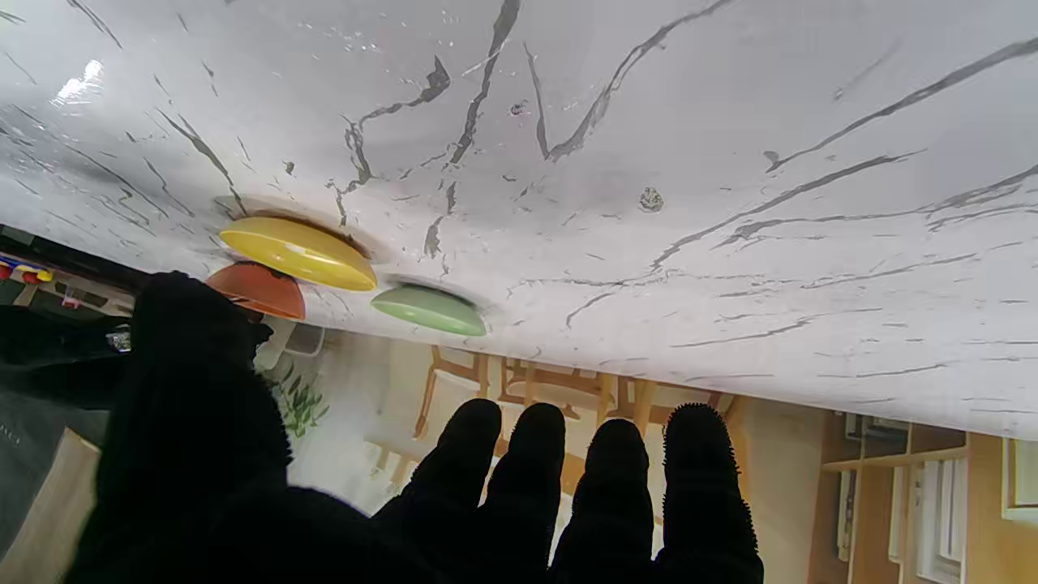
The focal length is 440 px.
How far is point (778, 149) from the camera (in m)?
0.111
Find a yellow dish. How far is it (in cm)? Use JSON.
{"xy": [329, 254], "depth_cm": 25.8}
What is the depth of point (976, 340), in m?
0.186
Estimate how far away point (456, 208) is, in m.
0.195
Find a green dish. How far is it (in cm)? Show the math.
Location: (426, 307)
Opposite edges: (379, 295), (482, 321)
Size in pixels = √((482 - 379)² + (321 - 295)²) = 106 px
True size ≈ 8.4 cm
Distance = focal length × true size / size in pixels = 440 × 8.4 / 106 = 34.9 cm
